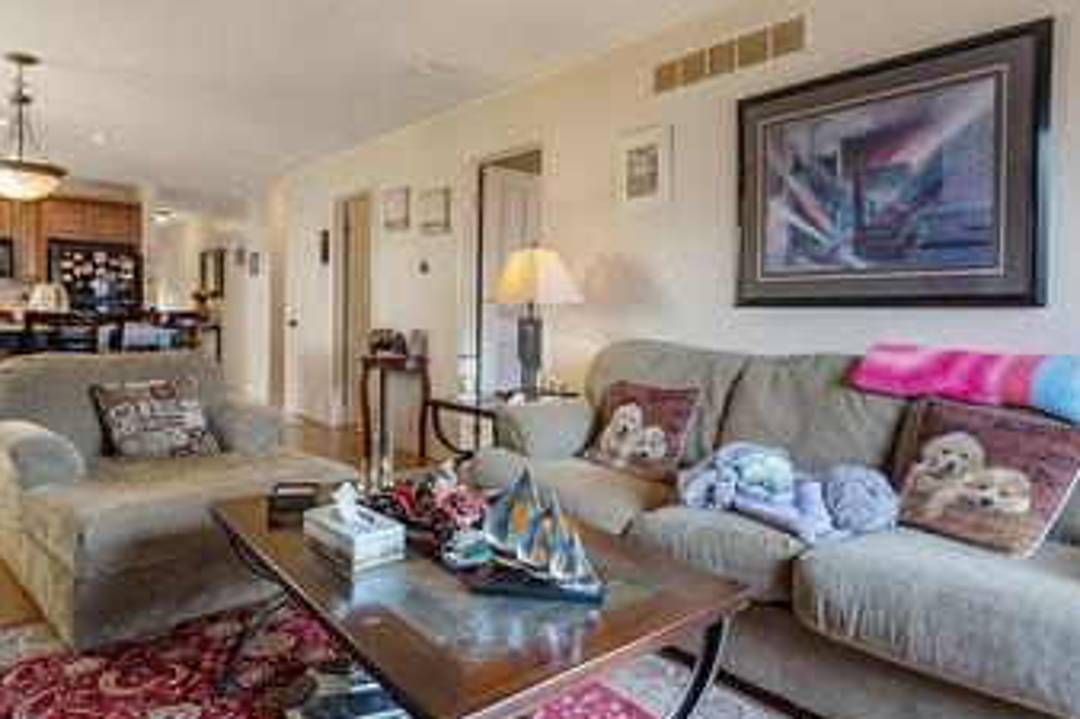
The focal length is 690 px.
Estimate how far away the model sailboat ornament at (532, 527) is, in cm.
144.4
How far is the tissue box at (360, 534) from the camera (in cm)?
158.8
